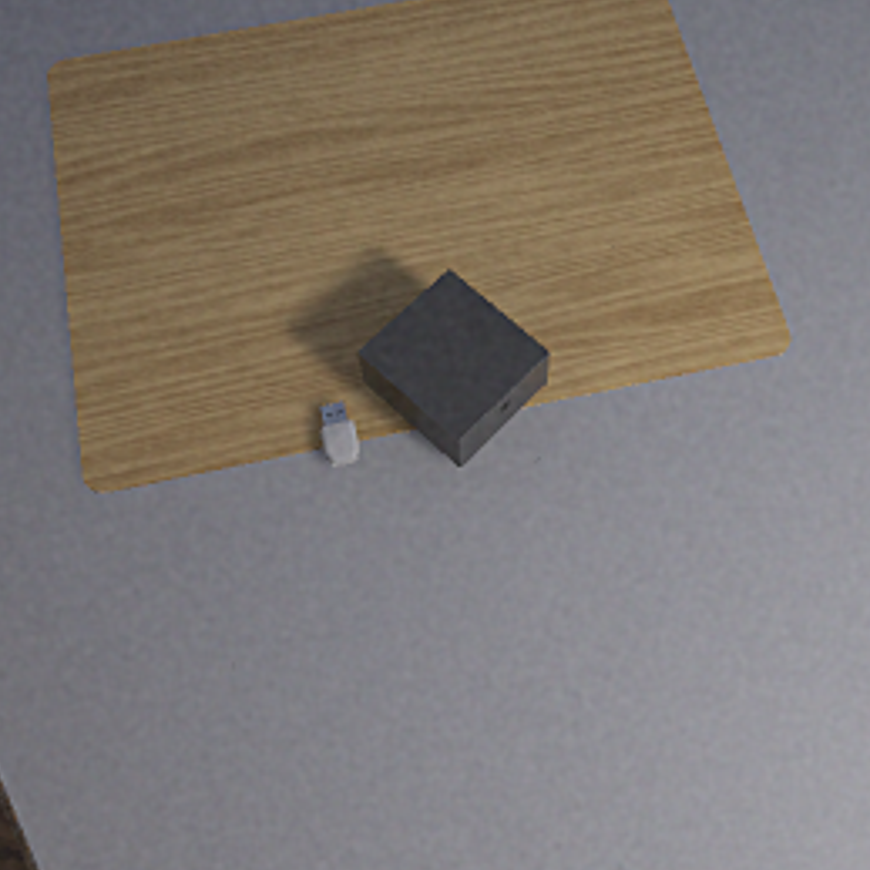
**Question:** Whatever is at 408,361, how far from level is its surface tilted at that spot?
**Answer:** 0°

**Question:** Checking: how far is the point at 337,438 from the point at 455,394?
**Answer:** 66 mm

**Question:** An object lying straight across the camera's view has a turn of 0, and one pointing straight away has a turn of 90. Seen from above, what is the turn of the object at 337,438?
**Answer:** 77°

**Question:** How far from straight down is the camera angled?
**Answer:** 23°

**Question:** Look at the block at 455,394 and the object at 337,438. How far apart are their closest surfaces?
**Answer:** 16 mm

